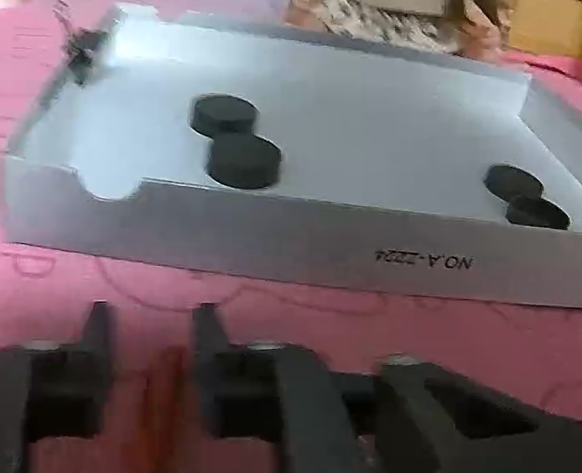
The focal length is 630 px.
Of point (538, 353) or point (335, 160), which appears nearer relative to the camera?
point (538, 353)

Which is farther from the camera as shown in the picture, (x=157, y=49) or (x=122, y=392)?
(x=157, y=49)

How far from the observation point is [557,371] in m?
0.211

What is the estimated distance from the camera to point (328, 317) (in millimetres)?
211

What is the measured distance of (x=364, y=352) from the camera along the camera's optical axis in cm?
20.0

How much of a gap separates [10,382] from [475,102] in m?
0.400

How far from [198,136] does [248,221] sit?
11.1 centimetres

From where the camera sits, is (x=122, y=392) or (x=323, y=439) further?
(x=122, y=392)

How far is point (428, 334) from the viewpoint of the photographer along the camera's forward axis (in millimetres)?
214

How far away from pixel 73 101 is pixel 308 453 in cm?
25.3

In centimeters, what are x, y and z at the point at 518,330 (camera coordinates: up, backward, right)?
(-3.7, -22.6, 8.7)

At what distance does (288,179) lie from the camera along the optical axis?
284mm

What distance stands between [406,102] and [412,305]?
0.691ft

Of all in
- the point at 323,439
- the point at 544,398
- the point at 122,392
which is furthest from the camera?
the point at 544,398

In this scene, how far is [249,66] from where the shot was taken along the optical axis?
1.291 ft

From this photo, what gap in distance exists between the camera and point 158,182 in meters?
0.194

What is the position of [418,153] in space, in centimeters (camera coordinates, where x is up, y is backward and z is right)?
(4.4, -33.7, 7.0)

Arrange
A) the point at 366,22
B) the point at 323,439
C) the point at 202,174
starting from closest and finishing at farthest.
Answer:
the point at 323,439
the point at 202,174
the point at 366,22

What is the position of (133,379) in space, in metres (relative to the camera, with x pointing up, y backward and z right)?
(-0.041, -0.170, -0.043)

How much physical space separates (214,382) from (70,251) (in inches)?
4.98

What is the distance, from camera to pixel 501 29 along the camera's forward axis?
53.5 cm

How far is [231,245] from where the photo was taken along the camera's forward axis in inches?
8.26
